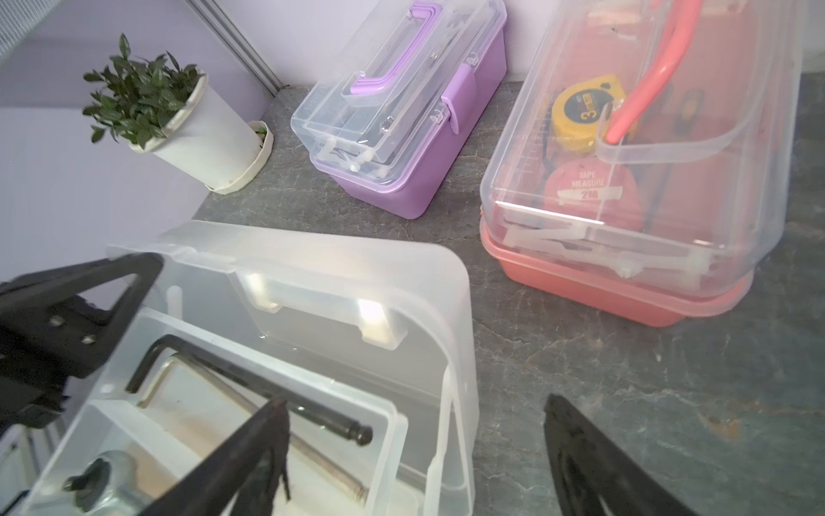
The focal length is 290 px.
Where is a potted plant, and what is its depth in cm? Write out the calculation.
Pixel: (156, 106)
Endpoints: (159, 156), (196, 67)
Size in pixels = sqrt((196 - 159)**2 + (156 - 67)**2) = 96 px
Physical size ~ 15.3 cm
Depth = focal length * physical size / size in pixels = 290 * 15.3 / 96 = 46.2 cm
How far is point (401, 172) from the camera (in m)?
0.292
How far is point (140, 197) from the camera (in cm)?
55.5
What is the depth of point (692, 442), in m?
0.191
